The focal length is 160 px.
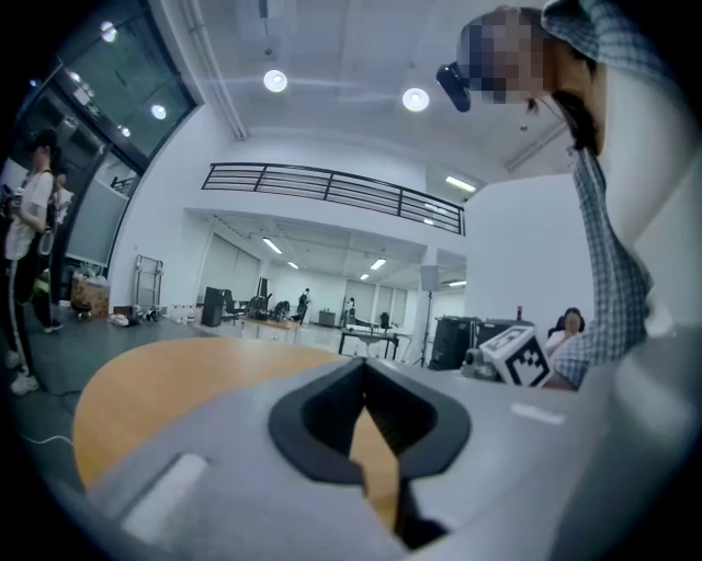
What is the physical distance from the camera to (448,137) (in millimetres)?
2708

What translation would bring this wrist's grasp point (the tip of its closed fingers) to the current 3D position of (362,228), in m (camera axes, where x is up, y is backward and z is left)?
(0.830, -2.355, -0.119)

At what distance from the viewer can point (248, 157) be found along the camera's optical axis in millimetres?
2555

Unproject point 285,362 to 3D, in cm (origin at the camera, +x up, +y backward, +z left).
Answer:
(-33.7, -60.1, 27.7)

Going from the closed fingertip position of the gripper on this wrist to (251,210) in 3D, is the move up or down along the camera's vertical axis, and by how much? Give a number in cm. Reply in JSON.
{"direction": "up", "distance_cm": 116.8}

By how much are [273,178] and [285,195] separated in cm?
63.7

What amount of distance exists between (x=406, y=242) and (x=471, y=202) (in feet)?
5.26

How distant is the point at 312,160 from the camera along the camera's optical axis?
275.1 centimetres

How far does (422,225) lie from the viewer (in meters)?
2.58

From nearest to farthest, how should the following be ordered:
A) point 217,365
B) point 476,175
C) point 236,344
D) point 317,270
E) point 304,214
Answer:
point 217,365 → point 236,344 → point 304,214 → point 476,175 → point 317,270

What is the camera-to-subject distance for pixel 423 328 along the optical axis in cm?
226.3

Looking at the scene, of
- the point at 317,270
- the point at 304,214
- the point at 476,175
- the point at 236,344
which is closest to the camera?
the point at 236,344

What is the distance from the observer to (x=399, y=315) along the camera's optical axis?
4981 millimetres

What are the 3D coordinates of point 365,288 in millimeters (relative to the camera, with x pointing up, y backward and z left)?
(-301, -5105, -361)

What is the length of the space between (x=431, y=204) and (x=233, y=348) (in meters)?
3.46

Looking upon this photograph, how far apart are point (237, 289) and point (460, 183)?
712.8 cm

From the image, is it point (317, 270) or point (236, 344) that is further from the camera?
point (317, 270)

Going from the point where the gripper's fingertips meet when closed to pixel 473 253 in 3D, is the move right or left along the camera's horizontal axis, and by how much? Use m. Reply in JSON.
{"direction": "right", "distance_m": 2.000}

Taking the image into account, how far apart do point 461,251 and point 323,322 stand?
4.17 metres

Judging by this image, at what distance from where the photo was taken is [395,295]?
5071mm

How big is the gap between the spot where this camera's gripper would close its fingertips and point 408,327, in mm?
5346

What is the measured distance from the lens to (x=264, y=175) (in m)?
2.58

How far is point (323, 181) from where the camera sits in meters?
2.71

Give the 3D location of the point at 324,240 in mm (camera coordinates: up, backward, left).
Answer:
(857, -3580, 665)

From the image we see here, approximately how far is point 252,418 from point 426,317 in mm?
2525

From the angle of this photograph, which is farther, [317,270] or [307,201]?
[317,270]

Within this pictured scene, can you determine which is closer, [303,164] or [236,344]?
[236,344]
